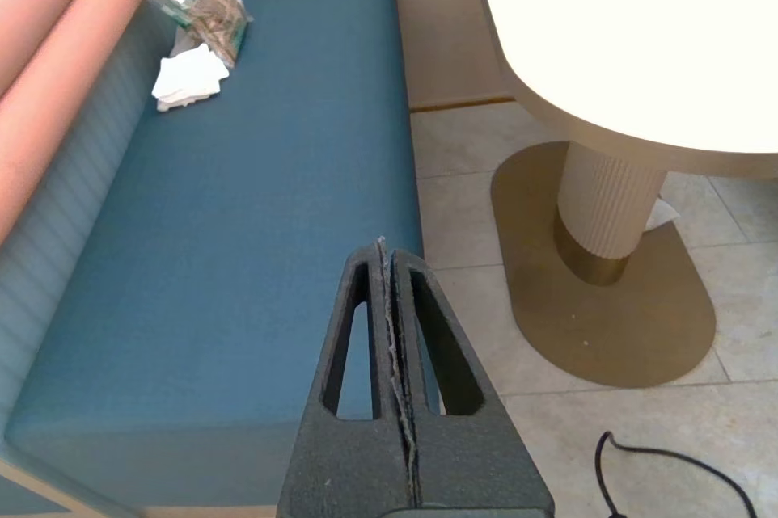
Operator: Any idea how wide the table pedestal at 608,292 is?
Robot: 41.2 cm
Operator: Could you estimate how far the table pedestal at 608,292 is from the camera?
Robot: 112.7 cm
